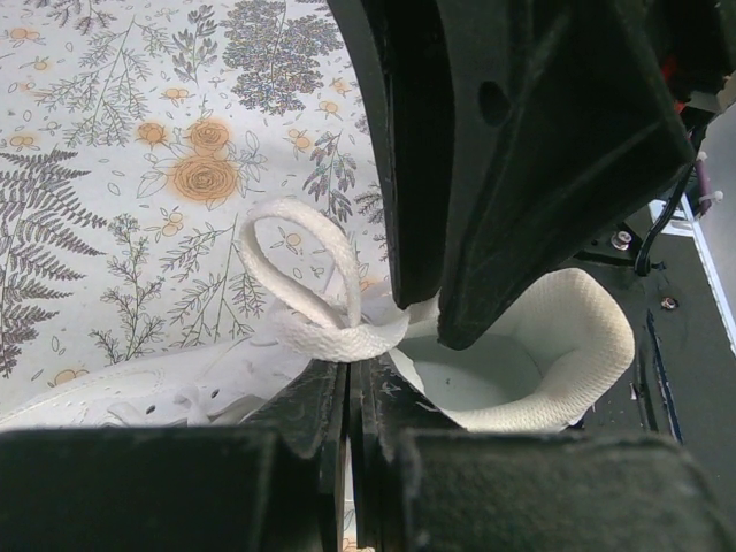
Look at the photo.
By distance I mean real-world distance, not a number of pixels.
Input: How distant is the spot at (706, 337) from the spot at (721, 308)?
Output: 34mm.
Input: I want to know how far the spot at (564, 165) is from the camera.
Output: 111mm.
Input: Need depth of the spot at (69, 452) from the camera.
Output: 31mm.
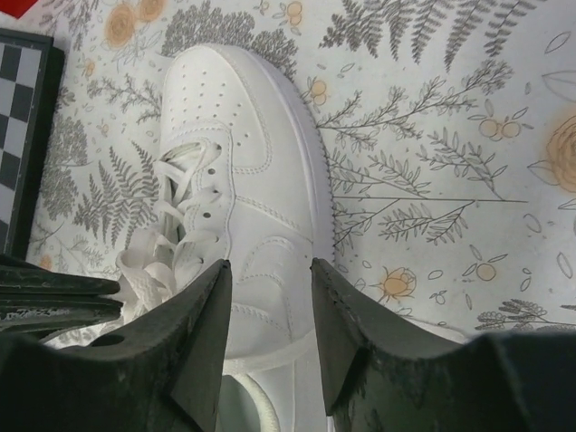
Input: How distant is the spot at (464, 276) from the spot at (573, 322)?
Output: 53mm.
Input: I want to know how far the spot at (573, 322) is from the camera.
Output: 196mm.
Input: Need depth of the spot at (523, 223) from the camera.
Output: 206mm.
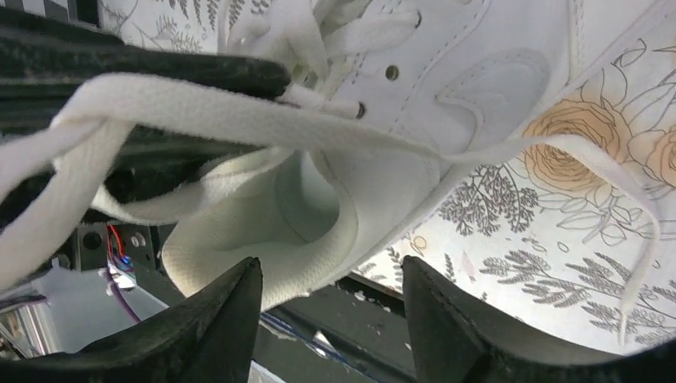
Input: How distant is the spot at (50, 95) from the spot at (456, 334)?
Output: 92mm.
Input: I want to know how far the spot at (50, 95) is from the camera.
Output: 83mm.
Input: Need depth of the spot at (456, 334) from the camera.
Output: 85mm.
